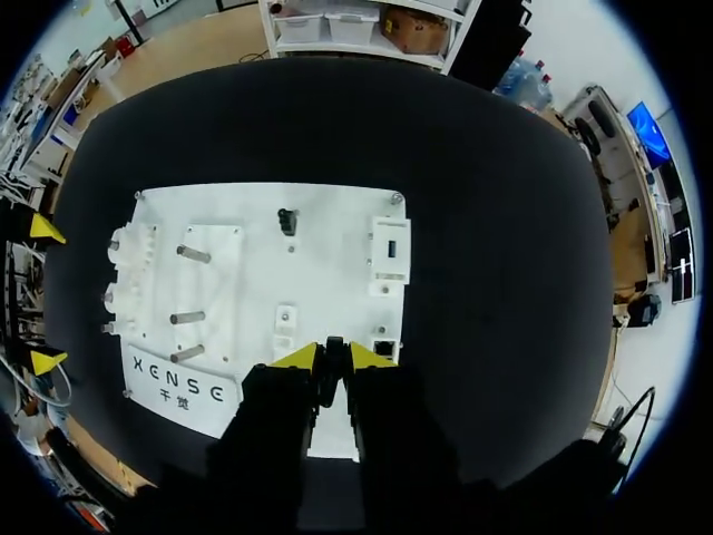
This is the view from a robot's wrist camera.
<question>What's the camera depth reading for the small dark plug at (332, 358)? Give it in centimeters. No need to be exact. Digits only.</question>
<answer>10</answer>
<question>Work out how far the point at (173, 408) is from the camera's viewpoint. Give it in centimeters. No need to be exact. Digits only.</question>
<answer>16</answer>
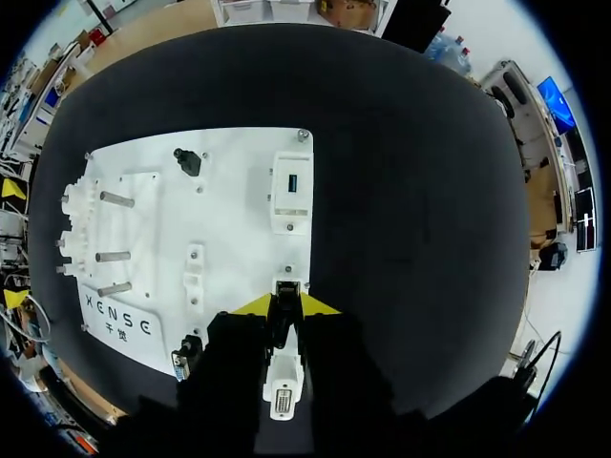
<question>What's the camera depth reading for the point at (159, 194)? Give it in centimeters. No need to be exact. Digits only.</question>
<answer>15</answer>
<question>Work out how far the point at (171, 325) is from the camera's viewpoint. Give it in centimeters. No need to be exact. Digits only.</question>
<answer>14</answer>
